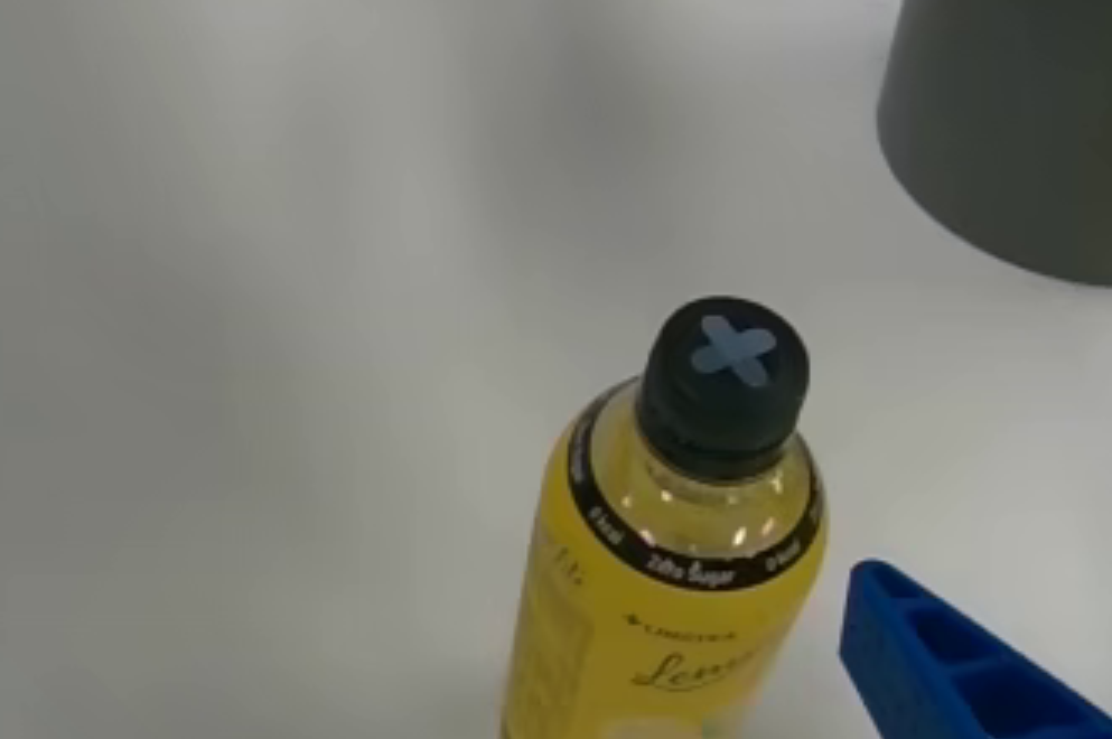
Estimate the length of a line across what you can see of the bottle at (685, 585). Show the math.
True span: about 5.9 cm
Edges: (539, 512), (785, 635)
Apparent span = sqrt((785 - 539)^2 + (635 - 512)^2) = 275 px
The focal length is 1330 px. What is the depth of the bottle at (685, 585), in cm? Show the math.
Depth = focal length * true span / apparent span = 1330 * 5.9 / 275 = 28.5 cm
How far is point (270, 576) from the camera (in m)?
0.447
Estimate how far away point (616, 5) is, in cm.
65.7
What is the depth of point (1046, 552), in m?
0.454
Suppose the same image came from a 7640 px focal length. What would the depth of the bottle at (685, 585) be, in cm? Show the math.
Depth = focal length * true span / apparent span = 7640 * 5.9 / 275 = 163.9 cm
